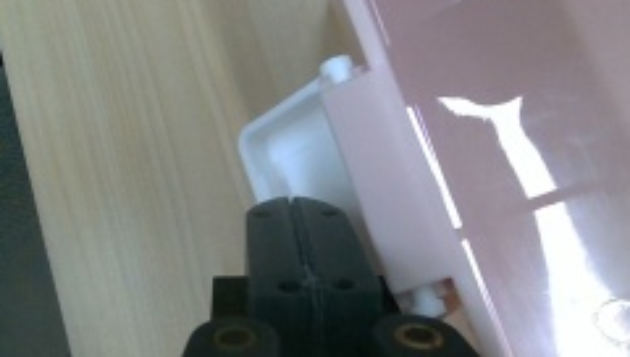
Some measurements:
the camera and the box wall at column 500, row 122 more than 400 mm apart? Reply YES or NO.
NO
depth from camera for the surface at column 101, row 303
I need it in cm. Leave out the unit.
21.8
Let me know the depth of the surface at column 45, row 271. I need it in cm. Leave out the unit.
30.9
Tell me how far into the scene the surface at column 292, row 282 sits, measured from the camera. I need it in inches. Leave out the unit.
3.4
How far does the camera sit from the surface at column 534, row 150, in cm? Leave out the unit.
20.6
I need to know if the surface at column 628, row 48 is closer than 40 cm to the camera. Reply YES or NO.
YES
